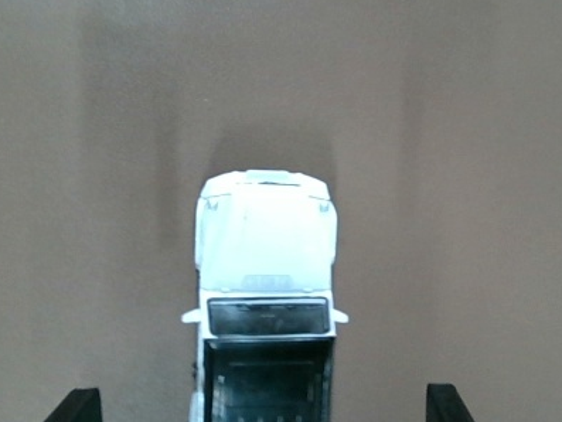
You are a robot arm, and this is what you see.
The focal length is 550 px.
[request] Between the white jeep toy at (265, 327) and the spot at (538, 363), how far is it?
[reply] 144 mm
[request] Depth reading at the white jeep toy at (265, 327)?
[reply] 178 mm
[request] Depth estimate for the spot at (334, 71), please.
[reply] 215 mm
